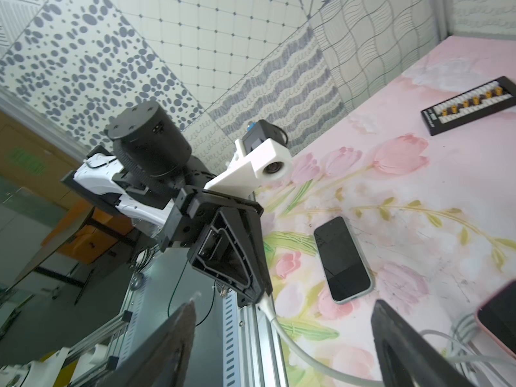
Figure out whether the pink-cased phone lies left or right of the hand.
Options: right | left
right
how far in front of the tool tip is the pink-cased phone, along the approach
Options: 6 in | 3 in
3 in
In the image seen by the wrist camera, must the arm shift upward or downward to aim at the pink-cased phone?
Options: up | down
down
